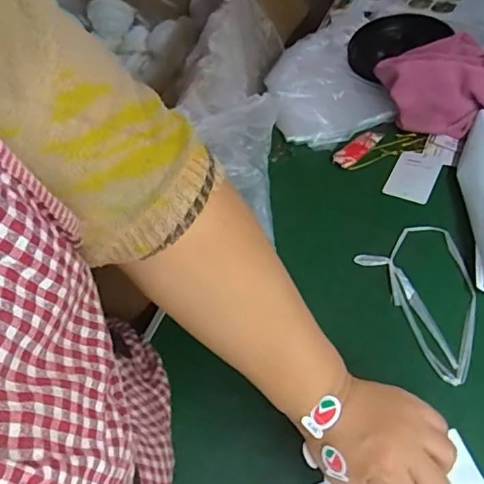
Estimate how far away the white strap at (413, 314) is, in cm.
50.5
